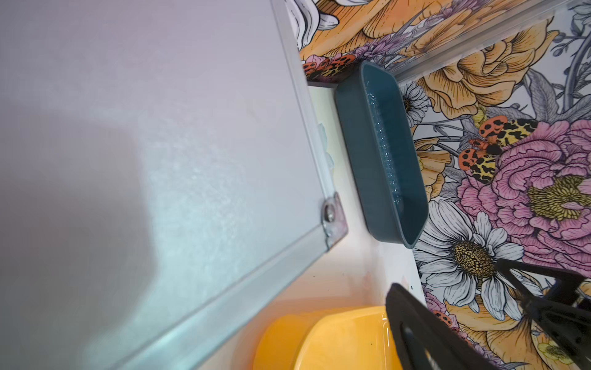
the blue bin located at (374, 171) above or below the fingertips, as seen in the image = Above
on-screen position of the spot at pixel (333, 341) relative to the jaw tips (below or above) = Below
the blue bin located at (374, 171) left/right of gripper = Right
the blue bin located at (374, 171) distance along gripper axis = 28.9 cm
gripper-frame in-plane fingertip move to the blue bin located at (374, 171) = Right: 15.9 cm; down: 7.5 cm
